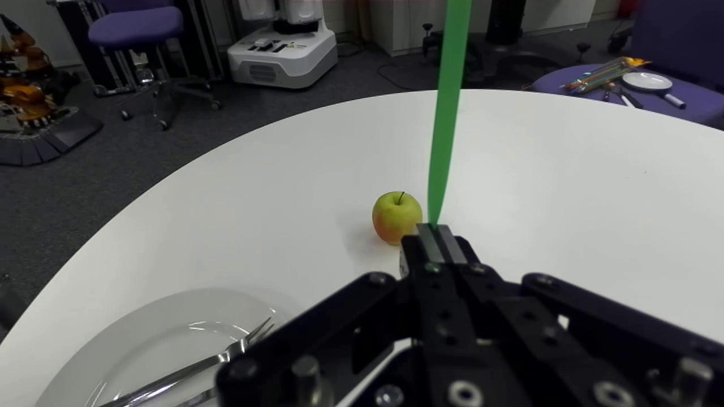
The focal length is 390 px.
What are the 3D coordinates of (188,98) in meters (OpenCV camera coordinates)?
(-1.190, -0.740, 2.743)

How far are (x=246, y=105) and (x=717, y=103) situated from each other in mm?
2345

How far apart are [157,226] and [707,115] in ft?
4.757

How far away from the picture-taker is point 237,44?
2.837 meters

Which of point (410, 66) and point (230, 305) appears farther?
point (410, 66)

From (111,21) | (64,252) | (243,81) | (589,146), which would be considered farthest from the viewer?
(243,81)

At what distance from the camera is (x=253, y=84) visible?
2.851 meters

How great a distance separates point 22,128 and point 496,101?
263.2 centimetres

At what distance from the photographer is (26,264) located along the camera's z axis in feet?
5.144

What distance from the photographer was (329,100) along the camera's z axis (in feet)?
8.447

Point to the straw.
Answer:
[447,102]

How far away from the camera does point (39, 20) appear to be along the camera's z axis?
2.945 m

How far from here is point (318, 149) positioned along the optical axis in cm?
74.1

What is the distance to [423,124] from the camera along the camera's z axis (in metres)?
0.795

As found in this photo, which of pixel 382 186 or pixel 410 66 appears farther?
pixel 410 66

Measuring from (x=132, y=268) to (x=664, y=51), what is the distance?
170.9cm

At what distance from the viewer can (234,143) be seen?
783 mm

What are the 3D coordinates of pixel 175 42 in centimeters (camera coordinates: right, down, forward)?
(-127.1, -113.0, 271.8)
